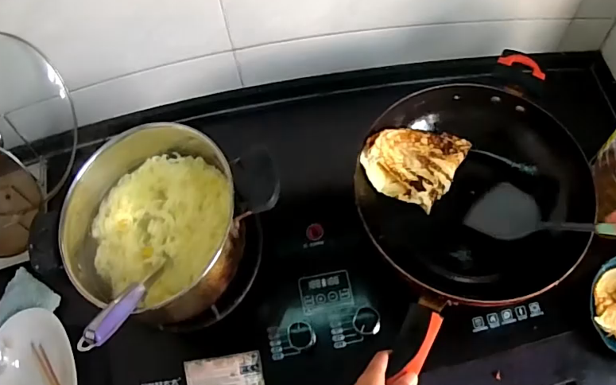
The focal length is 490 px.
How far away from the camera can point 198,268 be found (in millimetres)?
606

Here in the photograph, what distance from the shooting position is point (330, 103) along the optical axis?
29.59 inches

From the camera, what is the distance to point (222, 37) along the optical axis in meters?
0.751

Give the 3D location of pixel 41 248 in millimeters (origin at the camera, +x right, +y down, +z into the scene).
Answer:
(-371, 66, 591)

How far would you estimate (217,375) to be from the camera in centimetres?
68.8

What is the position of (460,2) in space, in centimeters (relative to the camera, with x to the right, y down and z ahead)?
(23.2, -31.5, 72.9)

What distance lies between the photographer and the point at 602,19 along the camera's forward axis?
2.511 ft

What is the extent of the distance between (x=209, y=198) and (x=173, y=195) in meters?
0.056

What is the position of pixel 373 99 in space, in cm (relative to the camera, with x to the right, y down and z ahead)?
(9.5, -13.9, 72.2)

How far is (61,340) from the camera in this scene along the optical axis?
69.7 centimetres

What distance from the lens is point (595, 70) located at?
2.822ft

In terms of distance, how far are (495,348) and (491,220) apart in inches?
7.76

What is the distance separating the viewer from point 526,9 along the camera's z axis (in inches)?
29.03

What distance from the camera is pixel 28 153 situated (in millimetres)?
850
